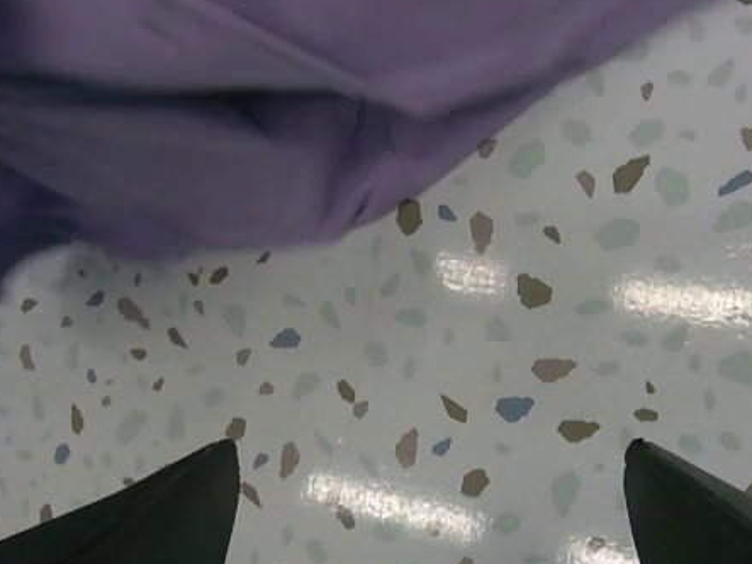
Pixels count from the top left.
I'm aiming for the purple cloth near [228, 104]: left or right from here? left
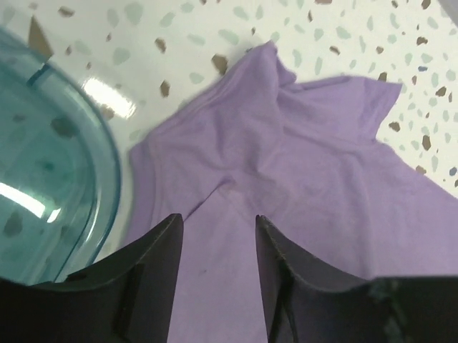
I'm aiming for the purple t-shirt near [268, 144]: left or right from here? right
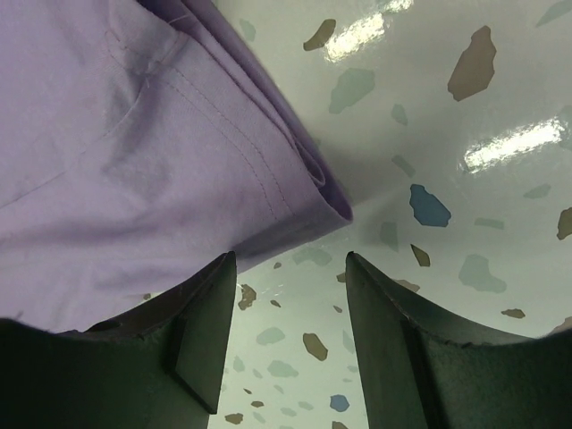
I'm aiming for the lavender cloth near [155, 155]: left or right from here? left
